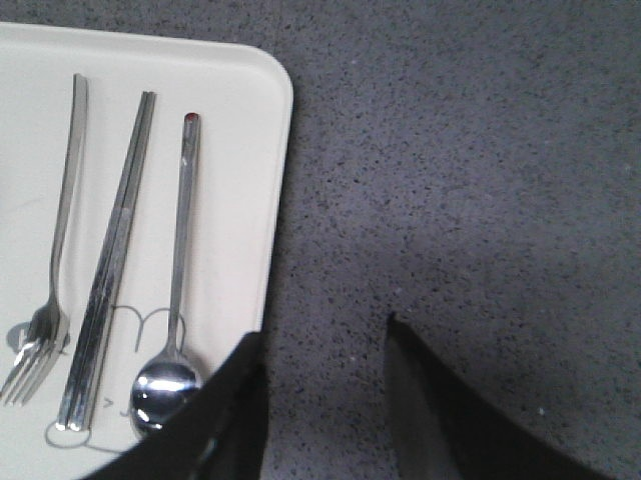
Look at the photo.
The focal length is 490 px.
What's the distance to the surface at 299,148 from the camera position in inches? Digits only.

11.5

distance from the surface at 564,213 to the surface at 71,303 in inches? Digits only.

10.8

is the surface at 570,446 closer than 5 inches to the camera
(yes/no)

no

